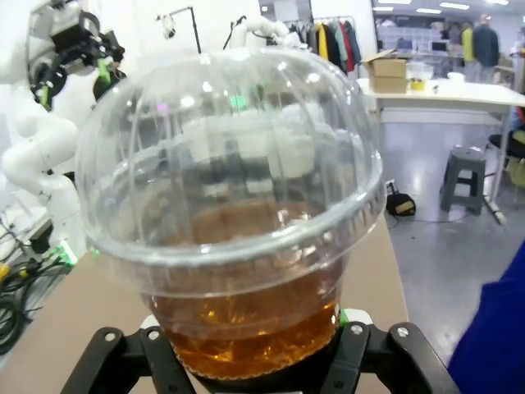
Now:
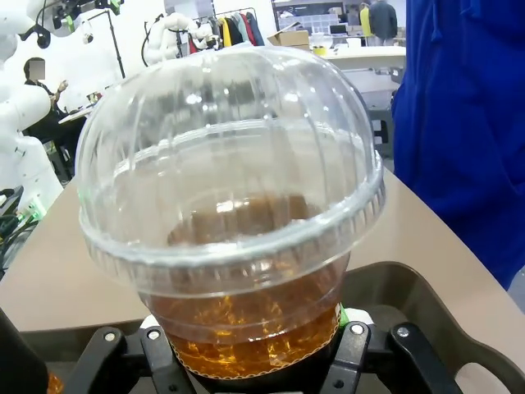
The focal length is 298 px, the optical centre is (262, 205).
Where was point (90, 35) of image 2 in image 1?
[171, 31]
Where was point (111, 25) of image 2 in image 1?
[194, 22]
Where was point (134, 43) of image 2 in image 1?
[219, 44]
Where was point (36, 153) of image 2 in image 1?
[63, 198]
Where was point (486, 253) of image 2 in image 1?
out of view
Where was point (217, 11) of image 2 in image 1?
[315, 16]
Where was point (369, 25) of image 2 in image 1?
[471, 49]
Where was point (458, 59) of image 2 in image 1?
out of view
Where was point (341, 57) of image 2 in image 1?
[442, 97]
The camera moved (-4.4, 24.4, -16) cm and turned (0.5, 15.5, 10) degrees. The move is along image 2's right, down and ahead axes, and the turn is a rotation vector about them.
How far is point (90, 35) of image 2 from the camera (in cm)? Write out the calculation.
Match in image 1: (171, 31)
Lens distortion: too large to triangulate
Depth ≈ 202.4 cm
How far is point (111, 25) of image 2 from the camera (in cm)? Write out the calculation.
Match in image 1: (194, 22)
Lens distortion: too large to triangulate
Depth ≈ 204.2 cm
